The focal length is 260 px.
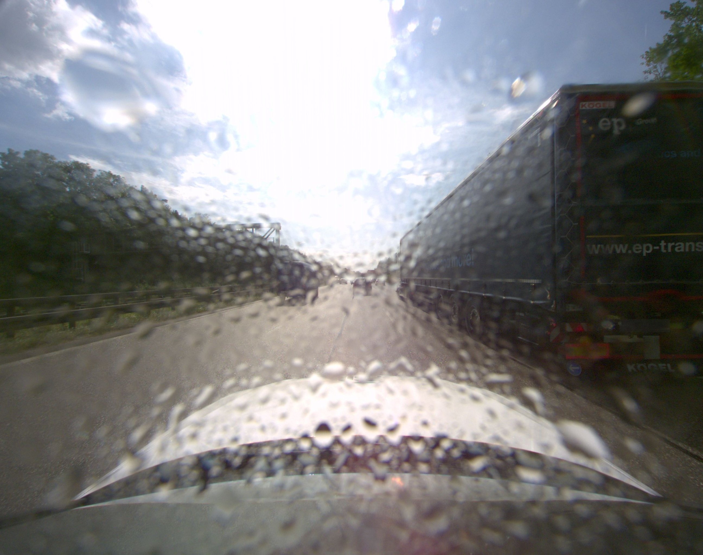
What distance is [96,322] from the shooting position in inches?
340

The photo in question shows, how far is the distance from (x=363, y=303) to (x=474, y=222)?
34.2ft

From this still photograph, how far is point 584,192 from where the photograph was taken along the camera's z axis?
10.1 feet

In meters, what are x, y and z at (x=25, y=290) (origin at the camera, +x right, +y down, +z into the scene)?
(-32.49, 1.46, 25.82)

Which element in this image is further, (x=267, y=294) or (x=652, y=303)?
(x=267, y=294)

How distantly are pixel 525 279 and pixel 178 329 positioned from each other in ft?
30.3

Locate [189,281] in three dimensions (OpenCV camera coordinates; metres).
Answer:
(-34.27, 1.07, 53.97)

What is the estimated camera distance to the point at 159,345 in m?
6.21

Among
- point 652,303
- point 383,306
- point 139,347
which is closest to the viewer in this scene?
point 652,303

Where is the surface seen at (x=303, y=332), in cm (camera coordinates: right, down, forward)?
(-154, 161, 756)

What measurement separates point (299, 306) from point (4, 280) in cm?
3235

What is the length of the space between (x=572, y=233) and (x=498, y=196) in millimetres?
2001

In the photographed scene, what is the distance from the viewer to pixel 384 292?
1091 inches

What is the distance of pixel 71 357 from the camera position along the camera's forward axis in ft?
17.7

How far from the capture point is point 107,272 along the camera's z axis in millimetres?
38131

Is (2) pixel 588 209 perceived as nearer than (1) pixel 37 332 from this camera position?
Yes

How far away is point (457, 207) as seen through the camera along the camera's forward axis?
7.13 meters

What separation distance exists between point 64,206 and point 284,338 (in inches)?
1669

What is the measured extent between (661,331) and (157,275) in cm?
5743

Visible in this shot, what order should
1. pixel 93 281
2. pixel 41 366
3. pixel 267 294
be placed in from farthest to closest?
1. pixel 93 281
2. pixel 267 294
3. pixel 41 366

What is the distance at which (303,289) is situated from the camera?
53.9ft

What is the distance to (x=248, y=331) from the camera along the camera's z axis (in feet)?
25.7

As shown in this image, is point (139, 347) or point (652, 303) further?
point (139, 347)
